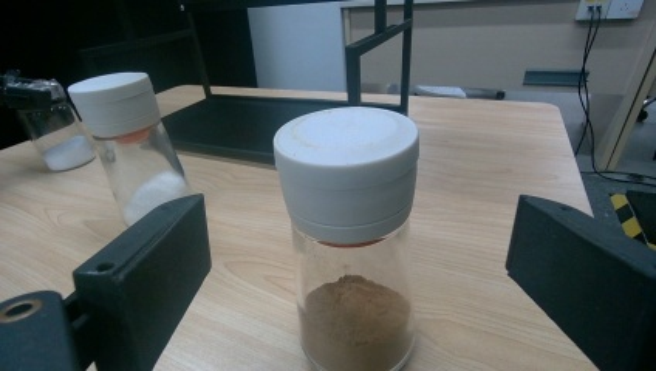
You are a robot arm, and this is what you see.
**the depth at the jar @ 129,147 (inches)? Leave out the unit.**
11.6

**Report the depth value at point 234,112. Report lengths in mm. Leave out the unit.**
652

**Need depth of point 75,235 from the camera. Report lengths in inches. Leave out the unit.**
14.7

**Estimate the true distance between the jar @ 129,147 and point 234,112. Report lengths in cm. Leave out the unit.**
37.2

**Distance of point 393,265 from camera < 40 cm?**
Yes.

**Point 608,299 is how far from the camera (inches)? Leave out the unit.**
2.6

